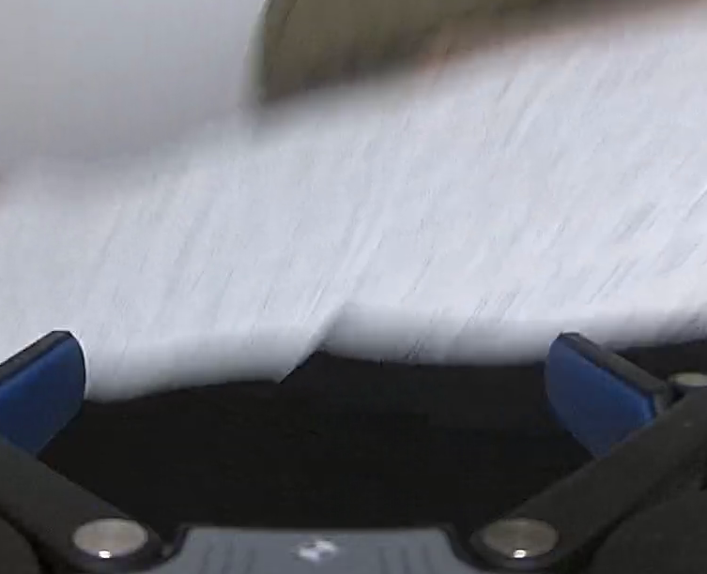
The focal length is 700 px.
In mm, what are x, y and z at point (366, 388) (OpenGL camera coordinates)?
(10, -79, -536)

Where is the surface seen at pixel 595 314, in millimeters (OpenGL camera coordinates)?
(189, -26, -526)

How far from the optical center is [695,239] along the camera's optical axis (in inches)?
21.59

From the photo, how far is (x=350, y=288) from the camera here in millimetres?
675

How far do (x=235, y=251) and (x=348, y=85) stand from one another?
26.04 inches

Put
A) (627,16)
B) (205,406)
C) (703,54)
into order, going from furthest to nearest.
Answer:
(627,16) → (703,54) → (205,406)

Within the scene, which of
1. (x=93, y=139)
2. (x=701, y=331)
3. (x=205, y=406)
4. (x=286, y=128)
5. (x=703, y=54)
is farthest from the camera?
(x=93, y=139)

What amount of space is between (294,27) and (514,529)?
1.341 metres

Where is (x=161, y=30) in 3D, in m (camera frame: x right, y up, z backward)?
(-0.396, 0.522, -1.332)

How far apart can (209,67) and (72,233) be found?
0.533 meters

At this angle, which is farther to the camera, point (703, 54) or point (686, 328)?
point (703, 54)

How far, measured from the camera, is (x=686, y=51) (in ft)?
2.800

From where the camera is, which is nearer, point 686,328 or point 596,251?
point 686,328

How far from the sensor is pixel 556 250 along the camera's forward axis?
2.004 ft

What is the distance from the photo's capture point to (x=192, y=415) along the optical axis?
0.559m

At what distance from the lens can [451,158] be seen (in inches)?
32.58

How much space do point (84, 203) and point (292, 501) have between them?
2.654ft

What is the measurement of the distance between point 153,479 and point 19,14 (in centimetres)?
123.2

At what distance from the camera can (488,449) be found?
1.488 ft

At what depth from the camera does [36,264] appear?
96.6cm

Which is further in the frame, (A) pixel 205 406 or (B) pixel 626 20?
(B) pixel 626 20

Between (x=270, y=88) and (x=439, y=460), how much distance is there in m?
1.062

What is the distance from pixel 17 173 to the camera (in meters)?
1.532
